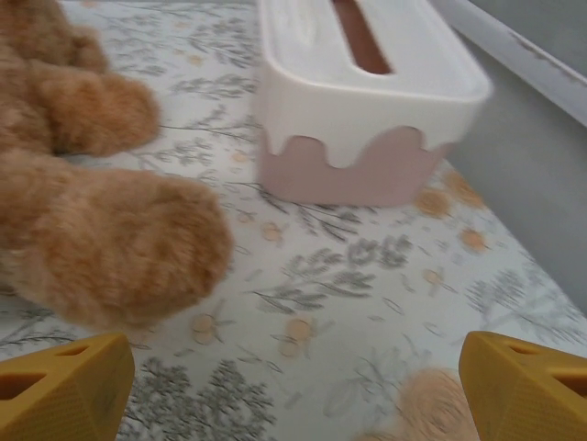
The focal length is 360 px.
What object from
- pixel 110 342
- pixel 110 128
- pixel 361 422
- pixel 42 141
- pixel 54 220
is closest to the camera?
pixel 110 342

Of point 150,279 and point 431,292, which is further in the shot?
point 431,292

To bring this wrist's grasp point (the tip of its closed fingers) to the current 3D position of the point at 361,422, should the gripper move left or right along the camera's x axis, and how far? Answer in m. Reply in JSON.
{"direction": "right", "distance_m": 0.029}

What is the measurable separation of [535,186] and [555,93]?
0.079 meters

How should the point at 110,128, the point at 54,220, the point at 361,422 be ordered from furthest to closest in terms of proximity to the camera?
the point at 110,128
the point at 361,422
the point at 54,220

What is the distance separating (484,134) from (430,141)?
141 millimetres

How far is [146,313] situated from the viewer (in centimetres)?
12.6

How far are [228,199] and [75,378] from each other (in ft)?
0.524

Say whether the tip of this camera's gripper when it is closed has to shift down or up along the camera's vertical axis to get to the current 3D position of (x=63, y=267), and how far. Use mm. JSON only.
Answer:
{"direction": "up", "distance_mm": 18}

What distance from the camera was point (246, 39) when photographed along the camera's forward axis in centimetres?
36.1

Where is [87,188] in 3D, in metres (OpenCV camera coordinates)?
(-0.073, -0.011, 0.126)

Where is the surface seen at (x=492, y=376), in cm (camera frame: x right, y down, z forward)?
(4.5, 3.6, 8.2)

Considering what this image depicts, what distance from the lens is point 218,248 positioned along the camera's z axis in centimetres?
13.5

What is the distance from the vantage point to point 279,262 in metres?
0.206

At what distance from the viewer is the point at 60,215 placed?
12.0 cm

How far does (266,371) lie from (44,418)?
0.113m

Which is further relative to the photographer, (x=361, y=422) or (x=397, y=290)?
(x=397, y=290)

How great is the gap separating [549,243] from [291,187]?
201 mm

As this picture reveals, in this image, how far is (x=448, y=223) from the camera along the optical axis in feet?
0.814

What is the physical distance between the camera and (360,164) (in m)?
0.207

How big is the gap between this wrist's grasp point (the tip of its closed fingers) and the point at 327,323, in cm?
9.7

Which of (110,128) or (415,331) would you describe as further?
(110,128)

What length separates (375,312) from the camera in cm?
19.5

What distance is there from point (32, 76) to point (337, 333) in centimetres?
21.7

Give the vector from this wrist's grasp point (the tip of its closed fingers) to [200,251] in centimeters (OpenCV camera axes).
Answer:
(-3.4, -2.3, 3.5)

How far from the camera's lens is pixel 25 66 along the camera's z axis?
19.9 centimetres

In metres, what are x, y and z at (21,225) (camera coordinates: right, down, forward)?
(-0.094, 0.002, 0.124)
